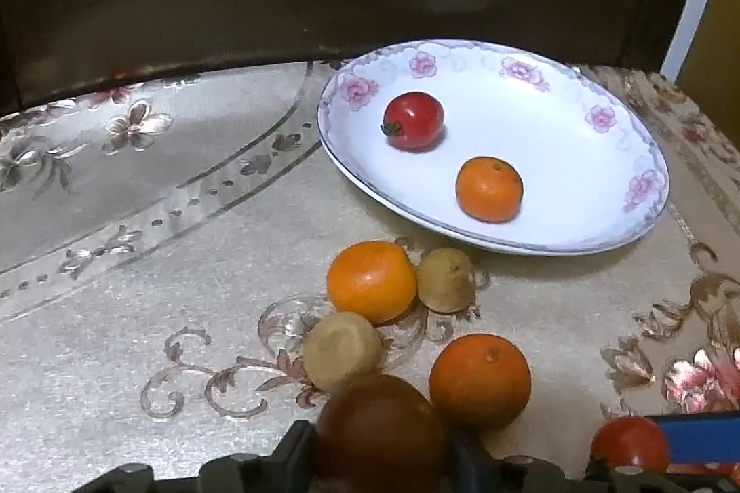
> For which would a laser rangefinder at the camera measure a longer light flight time: the dark tomato seen at [411, 116] or the small orange seen at [479, 380]?
the dark tomato
> If this photo were rotated 90 degrees clockwise, would the white floral plate seen at [588, 163] end up nearer the top or bottom?
bottom
> If the photo is rotated 90 degrees clockwise, which ends up farther left: the small orange seen at [479, 380] or the dark tomato seen at [411, 116]?
the small orange
